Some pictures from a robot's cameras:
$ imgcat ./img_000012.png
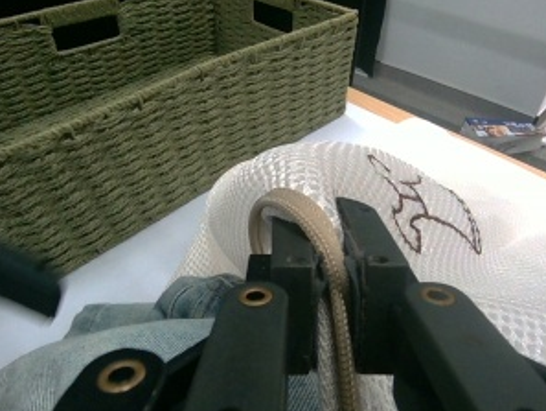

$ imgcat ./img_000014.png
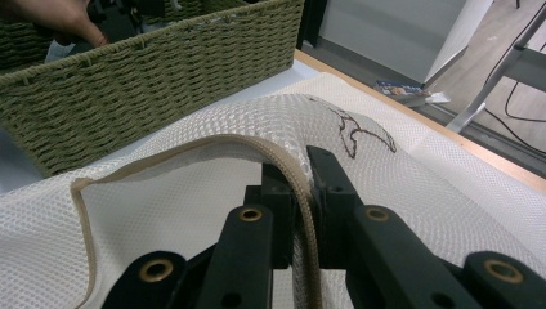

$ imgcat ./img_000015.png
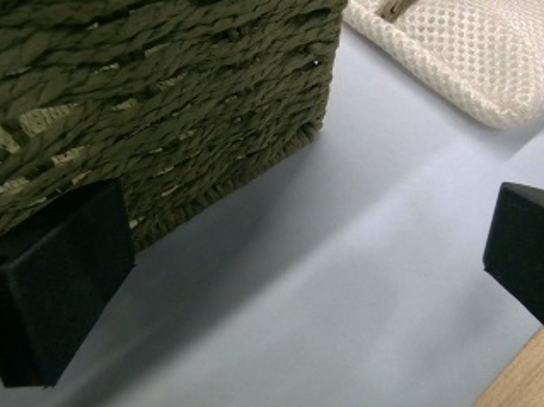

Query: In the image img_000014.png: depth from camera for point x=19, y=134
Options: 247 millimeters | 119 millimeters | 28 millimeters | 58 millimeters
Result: 247 millimeters
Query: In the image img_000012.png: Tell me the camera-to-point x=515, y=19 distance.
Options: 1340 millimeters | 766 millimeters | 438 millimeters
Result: 1340 millimeters
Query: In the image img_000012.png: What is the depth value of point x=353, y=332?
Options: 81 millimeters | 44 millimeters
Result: 81 millimeters
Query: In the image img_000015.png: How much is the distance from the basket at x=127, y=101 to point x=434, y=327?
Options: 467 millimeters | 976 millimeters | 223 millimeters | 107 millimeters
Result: 107 millimeters
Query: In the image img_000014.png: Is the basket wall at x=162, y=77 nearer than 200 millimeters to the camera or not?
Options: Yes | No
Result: No
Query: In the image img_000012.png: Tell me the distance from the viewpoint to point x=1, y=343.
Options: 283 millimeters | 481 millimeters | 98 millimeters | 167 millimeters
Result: 283 millimeters
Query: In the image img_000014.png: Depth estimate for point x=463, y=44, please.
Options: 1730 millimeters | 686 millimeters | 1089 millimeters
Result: 1730 millimeters
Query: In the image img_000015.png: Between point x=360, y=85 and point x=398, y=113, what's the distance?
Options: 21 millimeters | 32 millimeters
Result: 21 millimeters
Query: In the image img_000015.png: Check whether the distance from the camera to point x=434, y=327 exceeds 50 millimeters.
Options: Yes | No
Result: Yes
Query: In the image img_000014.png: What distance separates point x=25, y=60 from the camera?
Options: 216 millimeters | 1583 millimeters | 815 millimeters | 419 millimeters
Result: 419 millimeters
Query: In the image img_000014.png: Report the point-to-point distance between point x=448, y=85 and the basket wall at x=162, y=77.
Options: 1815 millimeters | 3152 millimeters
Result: 1815 millimeters
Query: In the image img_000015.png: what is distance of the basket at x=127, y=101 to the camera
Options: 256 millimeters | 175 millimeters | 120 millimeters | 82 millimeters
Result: 82 millimeters
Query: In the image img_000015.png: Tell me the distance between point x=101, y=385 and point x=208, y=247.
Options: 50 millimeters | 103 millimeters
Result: 50 millimeters
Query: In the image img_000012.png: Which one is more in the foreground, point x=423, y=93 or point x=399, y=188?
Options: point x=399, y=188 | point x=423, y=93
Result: point x=399, y=188
